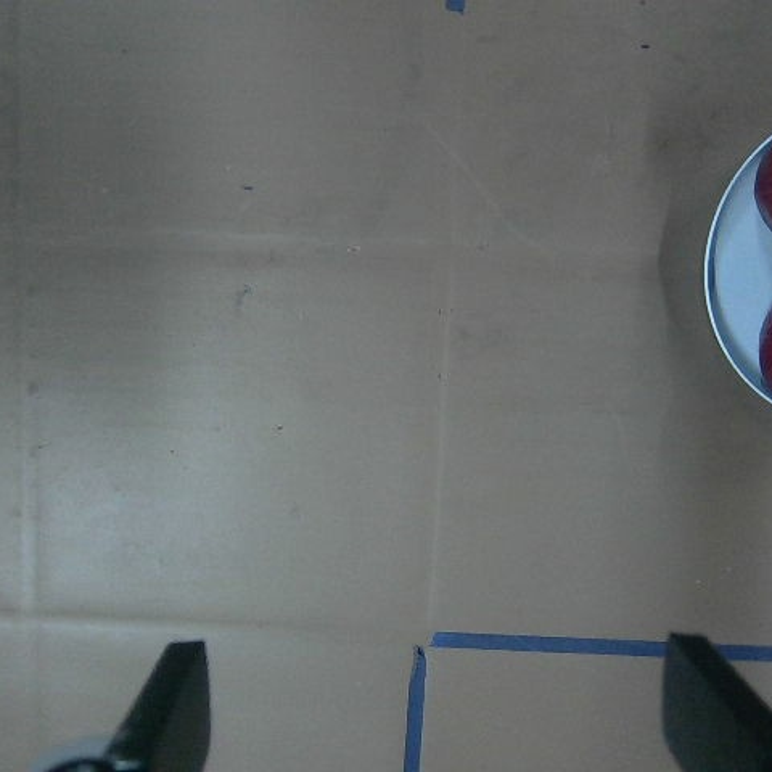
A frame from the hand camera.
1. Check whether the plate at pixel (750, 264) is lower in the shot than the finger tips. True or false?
false
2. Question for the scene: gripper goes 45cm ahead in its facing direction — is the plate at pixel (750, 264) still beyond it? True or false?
false
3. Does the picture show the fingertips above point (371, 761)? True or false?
true
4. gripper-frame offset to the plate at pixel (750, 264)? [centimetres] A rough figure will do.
20cm to the right, 10cm up, 28cm forward
